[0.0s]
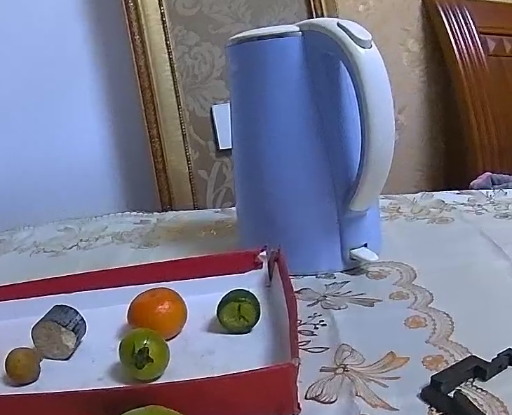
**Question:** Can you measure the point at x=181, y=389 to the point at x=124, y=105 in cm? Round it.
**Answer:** 90 centimetres

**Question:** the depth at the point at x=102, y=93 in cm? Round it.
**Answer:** 107 centimetres

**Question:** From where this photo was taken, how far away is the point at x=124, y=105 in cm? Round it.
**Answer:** 108 centimetres

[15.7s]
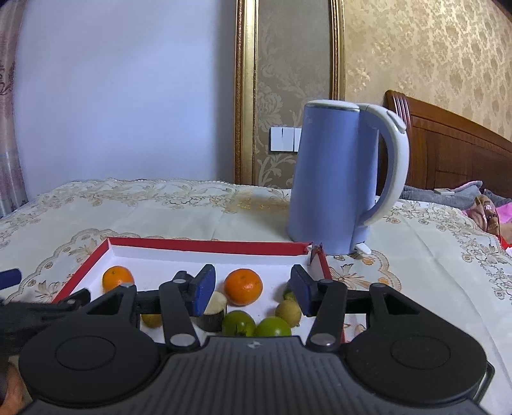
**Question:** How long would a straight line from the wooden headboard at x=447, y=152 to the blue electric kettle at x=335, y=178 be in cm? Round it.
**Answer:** 101 centimetres

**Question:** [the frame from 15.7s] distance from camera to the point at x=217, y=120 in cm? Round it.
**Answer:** 89 centimetres

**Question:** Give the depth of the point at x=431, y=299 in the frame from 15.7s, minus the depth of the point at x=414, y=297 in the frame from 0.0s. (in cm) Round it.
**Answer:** -17 centimetres

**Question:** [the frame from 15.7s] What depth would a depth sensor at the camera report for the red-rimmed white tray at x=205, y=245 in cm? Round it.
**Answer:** 33 centimetres

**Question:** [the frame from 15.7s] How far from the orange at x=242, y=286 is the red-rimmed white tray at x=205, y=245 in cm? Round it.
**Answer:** 10 centimetres

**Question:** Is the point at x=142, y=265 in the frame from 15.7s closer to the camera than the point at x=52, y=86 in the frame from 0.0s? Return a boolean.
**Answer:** true

